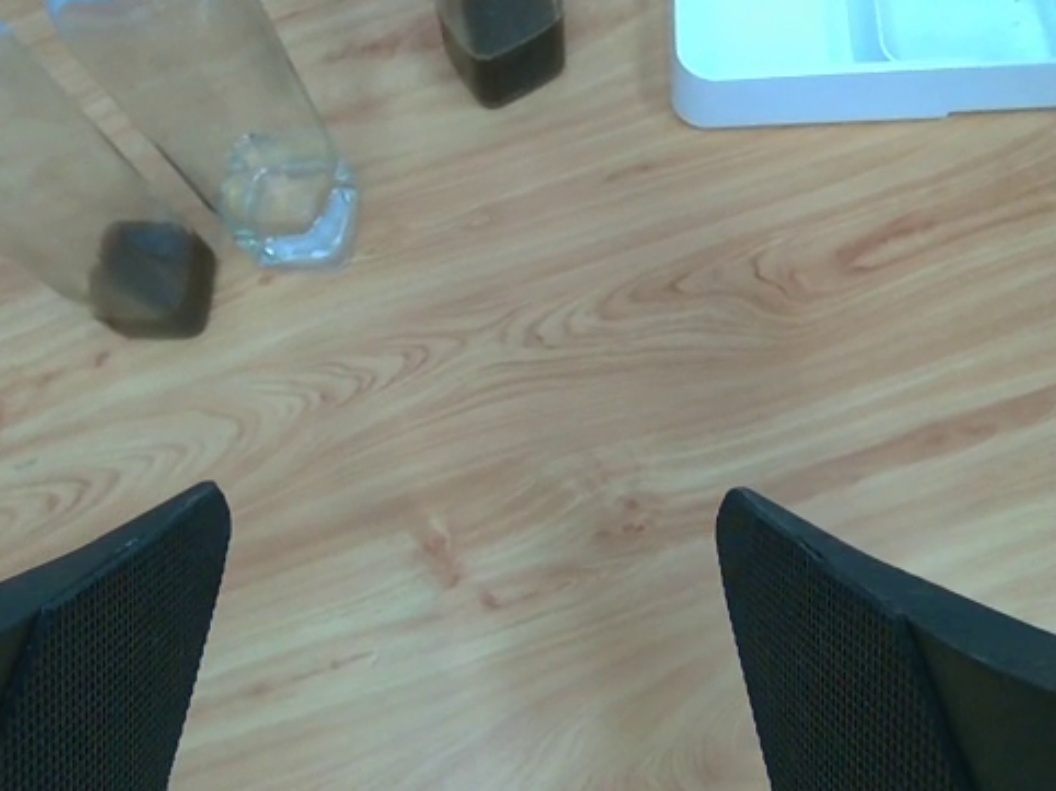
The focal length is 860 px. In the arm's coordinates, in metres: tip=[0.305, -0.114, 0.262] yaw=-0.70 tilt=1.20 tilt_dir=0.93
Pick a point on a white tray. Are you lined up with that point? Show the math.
White tray: pixel (829, 3)
Where the gripper would land, going straight down: (554, 625)
Gap right in the image: about 0.153 m
Gap up in the image: about 0.317 m
Image right, in the arm's axes = (cos(yaw), sin(yaw)) = (cos(-0.70), sin(-0.70)) = (0.765, -0.644)
Image up, in the arm's axes = (-sin(yaw), cos(yaw)) = (0.644, 0.765)
Move = gap right * image right + gap up * image up = 0.153 * (0.765, -0.644) + 0.317 * (0.644, 0.765) = (0.321, 0.144) m
Goal = tip + move = (0.305, -0.114) + (0.321, 0.144) = (0.626, 0.030) m
Length of the move = sqrt(0.321^2 + 0.144^2) = 0.352 m
Lined up (within 0.02 m)? 0.352 >= 0.02, so no
